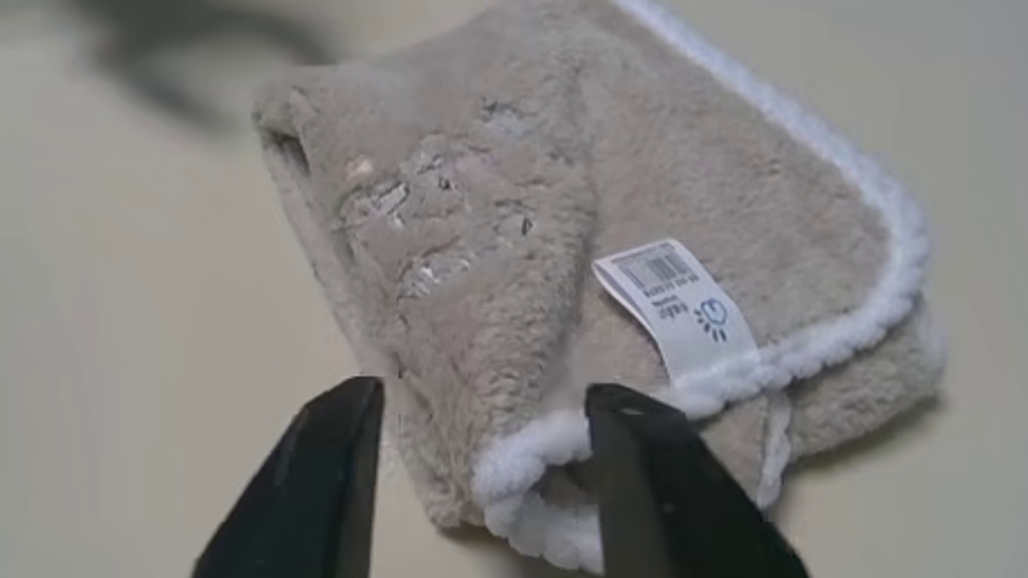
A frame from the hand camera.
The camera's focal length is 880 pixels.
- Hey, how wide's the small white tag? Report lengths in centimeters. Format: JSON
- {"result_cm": 3.2}
